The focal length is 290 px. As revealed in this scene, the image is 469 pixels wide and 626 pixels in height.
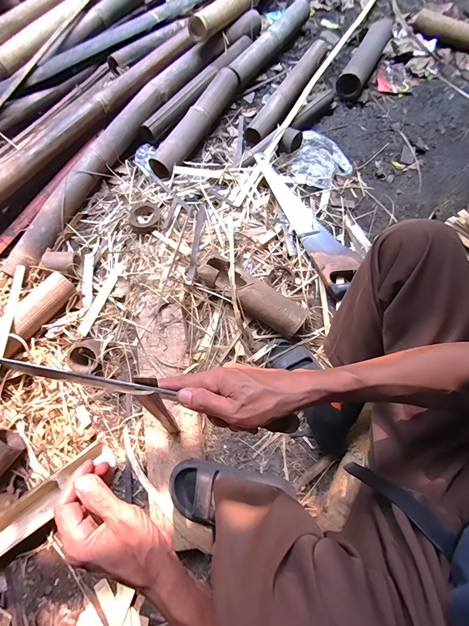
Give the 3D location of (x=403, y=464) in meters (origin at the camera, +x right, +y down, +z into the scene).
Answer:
(0.242, 0.217, 0.420)

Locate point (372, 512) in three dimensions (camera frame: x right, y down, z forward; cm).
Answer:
(18.2, 26.3, 38.6)

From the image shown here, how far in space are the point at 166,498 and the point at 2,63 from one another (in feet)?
4.445

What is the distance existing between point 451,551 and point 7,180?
1158 mm

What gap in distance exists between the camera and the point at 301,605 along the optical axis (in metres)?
0.168

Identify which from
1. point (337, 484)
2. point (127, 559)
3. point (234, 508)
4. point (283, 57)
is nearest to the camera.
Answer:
point (127, 559)

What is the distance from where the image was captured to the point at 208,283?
28.73 inches

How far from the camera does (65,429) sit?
687 millimetres

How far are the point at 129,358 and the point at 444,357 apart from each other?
0.646 meters

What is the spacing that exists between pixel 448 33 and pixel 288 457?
158.5 cm

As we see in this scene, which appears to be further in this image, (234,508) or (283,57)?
(283,57)

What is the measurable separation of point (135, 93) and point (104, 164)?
0.931 ft

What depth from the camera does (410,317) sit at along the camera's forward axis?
40.5cm

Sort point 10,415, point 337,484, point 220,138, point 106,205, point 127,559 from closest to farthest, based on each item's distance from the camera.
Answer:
point 127,559 → point 337,484 → point 10,415 → point 106,205 → point 220,138

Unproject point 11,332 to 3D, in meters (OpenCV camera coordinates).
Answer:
(-0.514, 0.045, 0.677)

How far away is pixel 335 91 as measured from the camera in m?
1.033

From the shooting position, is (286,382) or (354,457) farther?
(354,457)

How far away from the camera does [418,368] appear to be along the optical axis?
312 millimetres

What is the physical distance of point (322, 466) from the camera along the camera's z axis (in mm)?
656

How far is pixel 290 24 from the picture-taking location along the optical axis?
107.1cm

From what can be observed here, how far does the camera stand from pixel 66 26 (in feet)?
3.166

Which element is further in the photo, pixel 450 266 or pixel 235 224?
pixel 235 224

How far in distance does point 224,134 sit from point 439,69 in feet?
2.851
